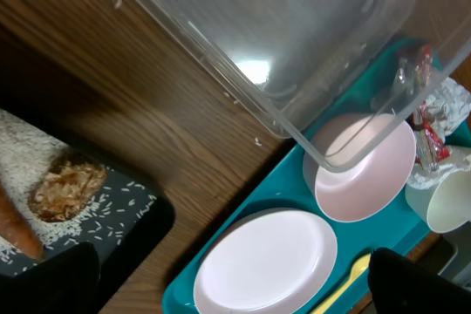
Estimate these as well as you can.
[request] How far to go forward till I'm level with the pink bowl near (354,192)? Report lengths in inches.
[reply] The pink bowl near (354,192) is 8.2 inches ahead.
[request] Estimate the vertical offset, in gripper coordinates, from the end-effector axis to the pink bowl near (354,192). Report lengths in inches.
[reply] Move the gripper 4.3 inches down.
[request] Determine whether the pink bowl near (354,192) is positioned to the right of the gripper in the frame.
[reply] yep
